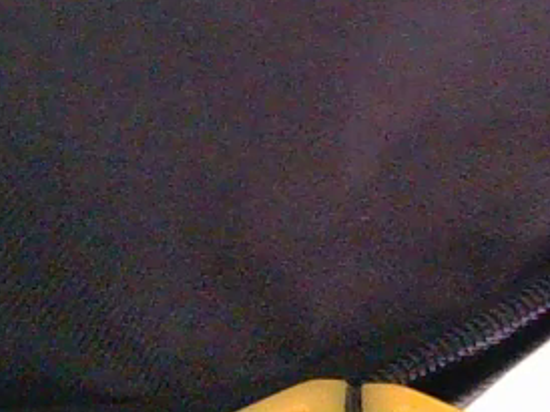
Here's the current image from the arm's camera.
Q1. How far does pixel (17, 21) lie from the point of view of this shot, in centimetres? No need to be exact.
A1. Roughly 16 centimetres from the viewpoint.

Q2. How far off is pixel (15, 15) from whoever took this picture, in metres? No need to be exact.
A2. About 0.16 metres from the camera.

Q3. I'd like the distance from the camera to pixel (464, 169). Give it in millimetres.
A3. Somewhere near 166 millimetres.

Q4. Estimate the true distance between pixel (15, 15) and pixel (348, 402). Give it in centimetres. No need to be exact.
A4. Close to 12 centimetres.

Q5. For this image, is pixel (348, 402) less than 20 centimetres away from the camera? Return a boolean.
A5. true

